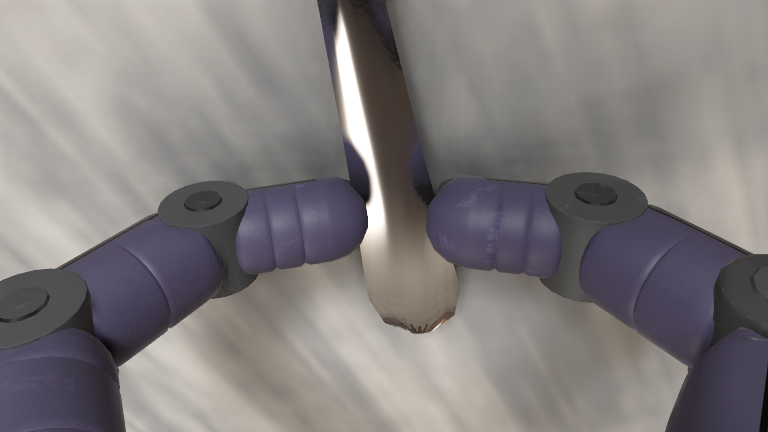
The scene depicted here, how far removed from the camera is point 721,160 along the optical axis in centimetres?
12.5

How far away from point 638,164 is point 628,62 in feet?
0.075

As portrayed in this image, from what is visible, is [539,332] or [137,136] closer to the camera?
[137,136]

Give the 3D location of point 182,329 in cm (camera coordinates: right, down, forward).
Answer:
(-5.1, 2.9, 15.6)

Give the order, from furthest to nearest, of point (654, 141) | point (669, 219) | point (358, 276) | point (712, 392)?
point (358, 276)
point (654, 141)
point (669, 219)
point (712, 392)

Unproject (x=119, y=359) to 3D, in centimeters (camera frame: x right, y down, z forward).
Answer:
(-4.1, 2.2, 9.6)

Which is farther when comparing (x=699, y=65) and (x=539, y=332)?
(x=539, y=332)

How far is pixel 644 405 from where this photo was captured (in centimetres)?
17.3

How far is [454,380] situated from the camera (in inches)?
6.58

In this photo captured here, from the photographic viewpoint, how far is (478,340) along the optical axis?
15.8 cm

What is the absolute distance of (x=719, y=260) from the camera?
91 mm

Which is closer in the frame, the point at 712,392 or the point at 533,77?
the point at 712,392

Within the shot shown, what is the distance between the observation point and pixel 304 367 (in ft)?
0.540

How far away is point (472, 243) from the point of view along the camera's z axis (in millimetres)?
110

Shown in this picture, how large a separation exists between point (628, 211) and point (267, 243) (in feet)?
0.204

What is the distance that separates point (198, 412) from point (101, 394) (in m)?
0.105

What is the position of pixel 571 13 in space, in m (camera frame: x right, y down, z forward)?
(0.032, -0.035, 0.107)

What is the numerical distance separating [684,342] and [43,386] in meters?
0.086

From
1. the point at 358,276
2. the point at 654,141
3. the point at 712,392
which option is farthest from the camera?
the point at 358,276

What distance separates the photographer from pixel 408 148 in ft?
0.376

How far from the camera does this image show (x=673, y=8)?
0.107 m

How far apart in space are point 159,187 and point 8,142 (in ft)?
0.098
